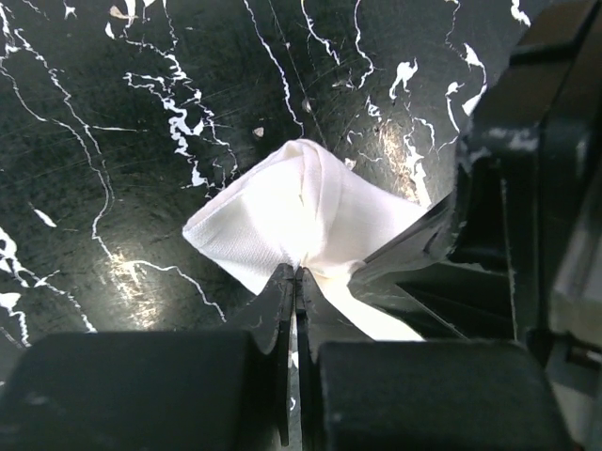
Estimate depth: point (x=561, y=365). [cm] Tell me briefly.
Approximately 7.3 cm.
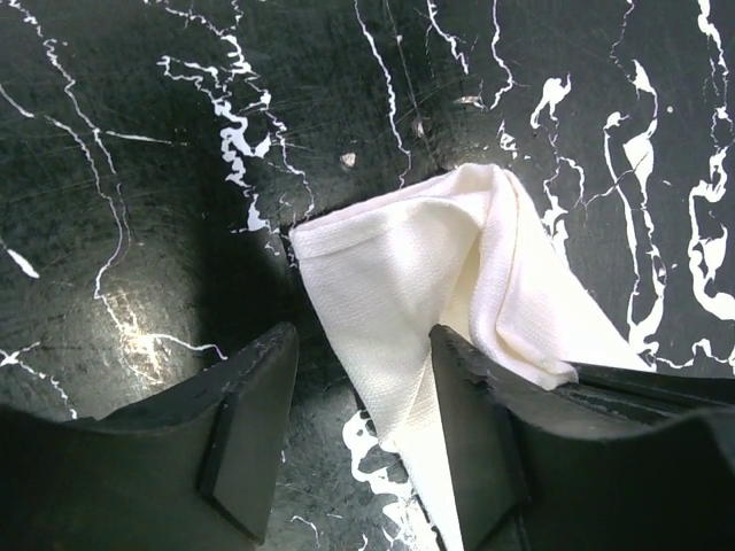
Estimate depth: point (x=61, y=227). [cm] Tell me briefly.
Approximately 13.0 cm.
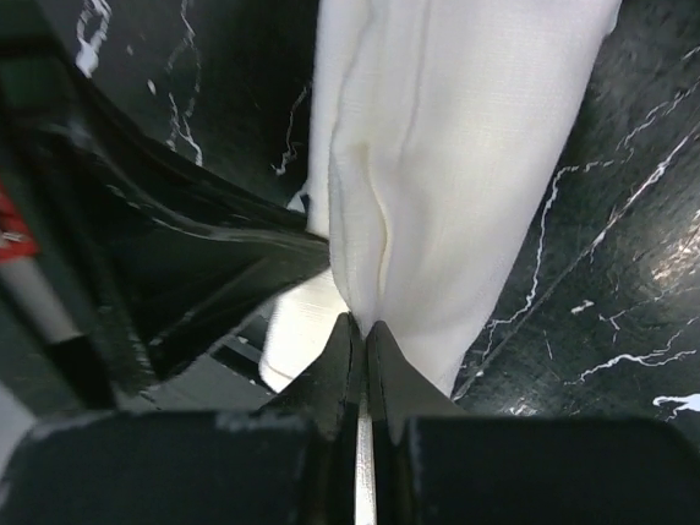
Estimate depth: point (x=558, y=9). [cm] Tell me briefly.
Approximately 12.6 cm.
